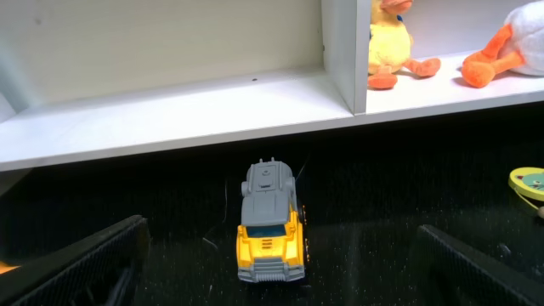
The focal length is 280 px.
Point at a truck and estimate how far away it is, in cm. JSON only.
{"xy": [270, 241], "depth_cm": 22.3}
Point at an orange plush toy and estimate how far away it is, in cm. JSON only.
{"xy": [512, 52], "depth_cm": 29.1}
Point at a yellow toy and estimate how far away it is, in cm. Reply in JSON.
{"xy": [392, 41], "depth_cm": 32.9}
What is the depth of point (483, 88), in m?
0.293
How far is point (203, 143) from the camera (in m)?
0.308
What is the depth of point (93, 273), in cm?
7.0
